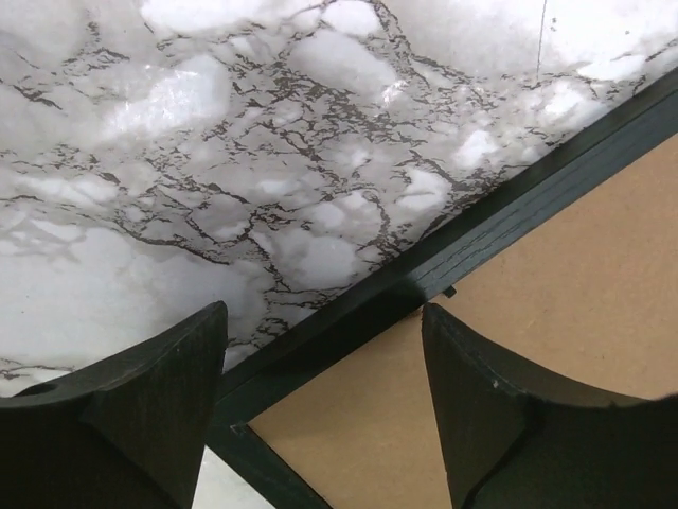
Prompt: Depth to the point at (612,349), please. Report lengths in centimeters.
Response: 18.5 centimeters.

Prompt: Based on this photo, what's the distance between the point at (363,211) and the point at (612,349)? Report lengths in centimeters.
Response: 13.2 centimeters.

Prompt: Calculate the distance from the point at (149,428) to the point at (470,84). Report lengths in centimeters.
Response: 14.1 centimeters.

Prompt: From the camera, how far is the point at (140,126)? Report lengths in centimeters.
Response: 12.7 centimeters.

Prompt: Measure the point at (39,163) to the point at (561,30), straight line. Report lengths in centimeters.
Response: 17.7 centimeters.

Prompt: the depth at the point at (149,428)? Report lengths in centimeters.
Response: 9.0 centimeters.

